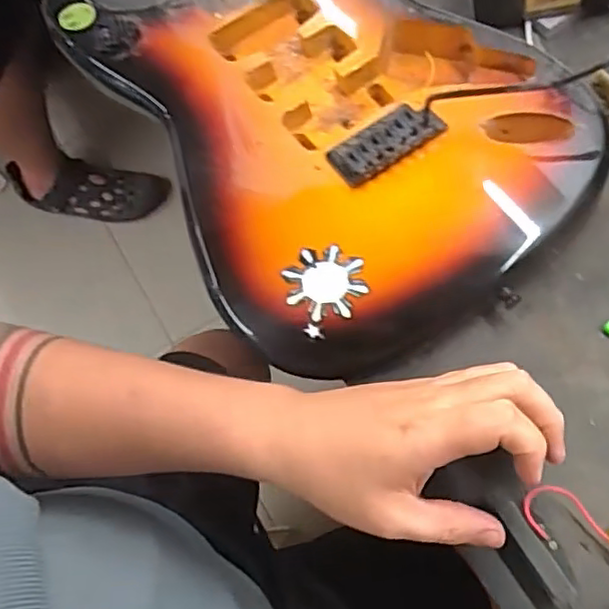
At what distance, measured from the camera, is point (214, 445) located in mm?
398

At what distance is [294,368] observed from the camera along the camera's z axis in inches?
17.51

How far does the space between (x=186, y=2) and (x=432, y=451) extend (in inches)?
17.36

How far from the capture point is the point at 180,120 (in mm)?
522

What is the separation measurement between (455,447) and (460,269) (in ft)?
0.468

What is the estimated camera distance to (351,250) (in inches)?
17.21

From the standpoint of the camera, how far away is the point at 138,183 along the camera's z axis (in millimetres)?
1517

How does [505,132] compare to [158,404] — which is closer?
[158,404]

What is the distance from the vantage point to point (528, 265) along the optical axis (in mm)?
427

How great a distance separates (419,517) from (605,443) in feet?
0.462

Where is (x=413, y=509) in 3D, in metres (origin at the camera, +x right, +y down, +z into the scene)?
(0.061, 0.113, 0.339)

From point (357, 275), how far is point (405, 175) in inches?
3.41

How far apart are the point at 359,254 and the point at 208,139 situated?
0.494 ft

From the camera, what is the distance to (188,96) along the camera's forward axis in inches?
20.59

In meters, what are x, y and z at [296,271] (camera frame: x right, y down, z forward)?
(-0.001, -0.021, 0.439)

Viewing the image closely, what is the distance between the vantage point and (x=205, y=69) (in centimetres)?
53.4

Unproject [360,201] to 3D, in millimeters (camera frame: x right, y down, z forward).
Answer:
(43, -71, 454)

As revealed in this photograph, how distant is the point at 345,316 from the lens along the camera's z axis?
42.7 centimetres

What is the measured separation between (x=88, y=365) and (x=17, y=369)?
0.038 metres
